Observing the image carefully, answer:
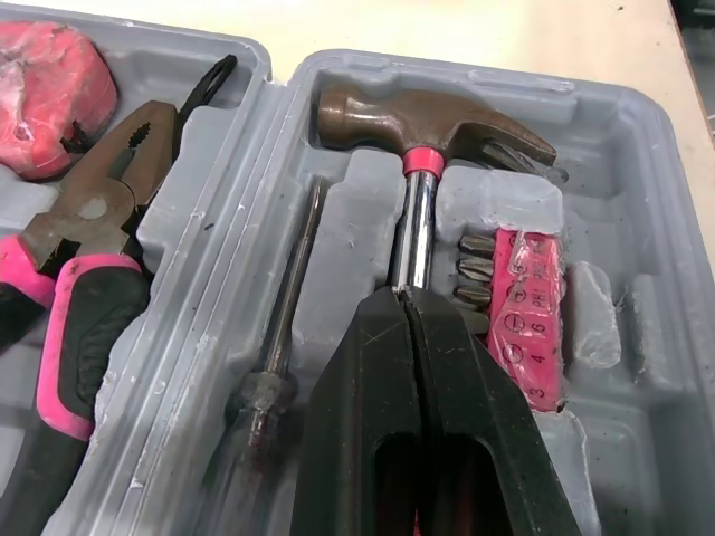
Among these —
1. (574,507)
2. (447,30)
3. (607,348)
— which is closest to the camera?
(574,507)

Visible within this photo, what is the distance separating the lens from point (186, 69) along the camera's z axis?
151 mm

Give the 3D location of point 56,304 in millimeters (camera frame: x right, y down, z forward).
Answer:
(-71, 9, 103)

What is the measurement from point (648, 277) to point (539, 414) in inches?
2.09

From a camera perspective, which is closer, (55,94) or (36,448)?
(36,448)

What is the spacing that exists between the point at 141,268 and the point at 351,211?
5.8 centimetres

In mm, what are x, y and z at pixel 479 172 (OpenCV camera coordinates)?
(36, -28, 129)

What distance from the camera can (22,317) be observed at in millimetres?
109

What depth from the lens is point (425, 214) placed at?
12.5 centimetres

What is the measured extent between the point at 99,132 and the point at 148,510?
0.118m

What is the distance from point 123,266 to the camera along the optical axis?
11.1 centimetres

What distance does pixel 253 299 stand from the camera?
0.109 metres

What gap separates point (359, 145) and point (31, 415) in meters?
0.112

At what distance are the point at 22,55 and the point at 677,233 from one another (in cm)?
20.3

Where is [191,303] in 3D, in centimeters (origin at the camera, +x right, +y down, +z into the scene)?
(-4.0, 0.8, 10.5)

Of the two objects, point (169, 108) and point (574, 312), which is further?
point (169, 108)

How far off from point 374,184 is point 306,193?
0.79 inches

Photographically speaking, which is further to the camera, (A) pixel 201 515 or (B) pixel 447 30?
(B) pixel 447 30

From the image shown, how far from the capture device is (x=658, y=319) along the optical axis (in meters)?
0.112

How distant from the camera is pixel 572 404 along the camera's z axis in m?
0.104

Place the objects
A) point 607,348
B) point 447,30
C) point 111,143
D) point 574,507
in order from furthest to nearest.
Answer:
point 447,30
point 111,143
point 607,348
point 574,507

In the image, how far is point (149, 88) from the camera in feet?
0.499

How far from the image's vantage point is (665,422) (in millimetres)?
102
